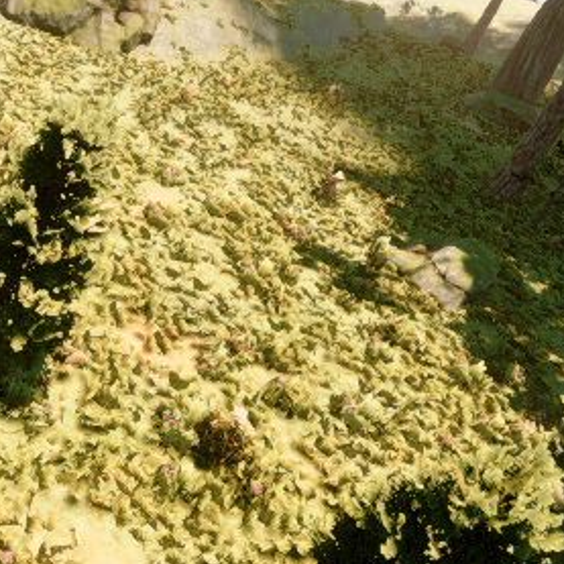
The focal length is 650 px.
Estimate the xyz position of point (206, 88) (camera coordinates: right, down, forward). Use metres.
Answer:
(-2.21, -5.68, 18.21)

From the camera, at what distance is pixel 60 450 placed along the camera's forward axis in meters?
7.54

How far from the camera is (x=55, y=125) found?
21.1ft

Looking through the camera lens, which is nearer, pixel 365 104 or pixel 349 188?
pixel 349 188

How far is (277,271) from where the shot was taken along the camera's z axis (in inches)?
480

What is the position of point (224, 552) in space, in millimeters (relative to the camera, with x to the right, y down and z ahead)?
(-690, 2861, 7659)

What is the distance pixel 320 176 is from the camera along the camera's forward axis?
1714 cm

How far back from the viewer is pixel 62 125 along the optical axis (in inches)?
257

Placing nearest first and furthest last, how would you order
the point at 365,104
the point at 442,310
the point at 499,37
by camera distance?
the point at 442,310 → the point at 365,104 → the point at 499,37

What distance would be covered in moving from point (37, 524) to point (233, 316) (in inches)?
187

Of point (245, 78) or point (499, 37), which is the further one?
point (499, 37)

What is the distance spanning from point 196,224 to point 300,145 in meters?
6.96

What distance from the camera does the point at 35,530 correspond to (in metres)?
6.73

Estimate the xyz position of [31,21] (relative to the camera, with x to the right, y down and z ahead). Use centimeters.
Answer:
(-774, -807, 1830)

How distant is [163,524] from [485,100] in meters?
24.2

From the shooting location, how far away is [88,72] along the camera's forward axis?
55.9 ft

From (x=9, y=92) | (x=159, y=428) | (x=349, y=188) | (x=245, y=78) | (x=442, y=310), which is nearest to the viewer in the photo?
(x=159, y=428)

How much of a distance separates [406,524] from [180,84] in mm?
14853

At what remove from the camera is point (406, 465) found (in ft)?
32.5

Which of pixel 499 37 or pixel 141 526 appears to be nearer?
pixel 141 526

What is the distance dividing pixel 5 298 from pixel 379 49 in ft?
81.8

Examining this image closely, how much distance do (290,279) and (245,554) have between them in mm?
5355

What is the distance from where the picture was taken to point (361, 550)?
18.7ft
